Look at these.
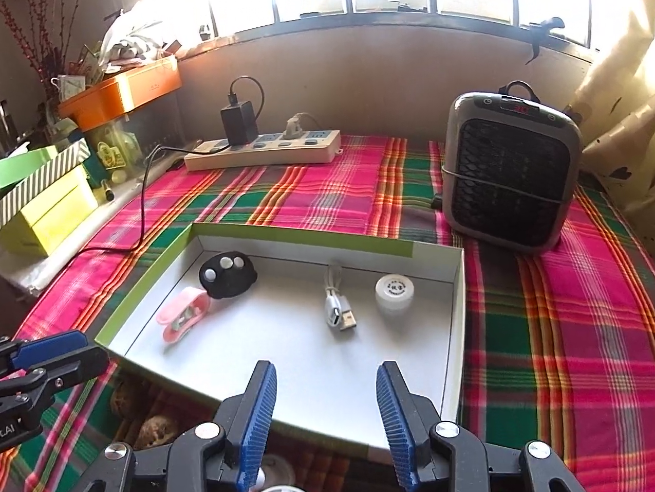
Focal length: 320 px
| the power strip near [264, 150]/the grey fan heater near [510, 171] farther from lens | The power strip |
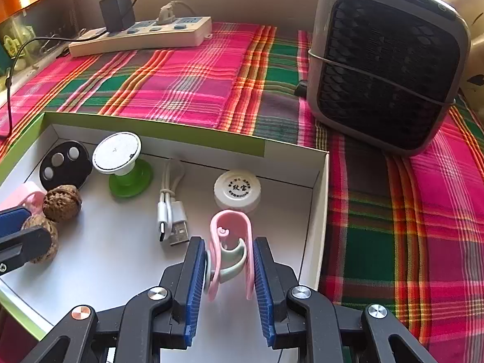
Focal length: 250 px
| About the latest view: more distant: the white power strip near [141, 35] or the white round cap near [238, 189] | The white power strip |
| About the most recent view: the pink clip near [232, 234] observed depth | 13.0 centimetres |
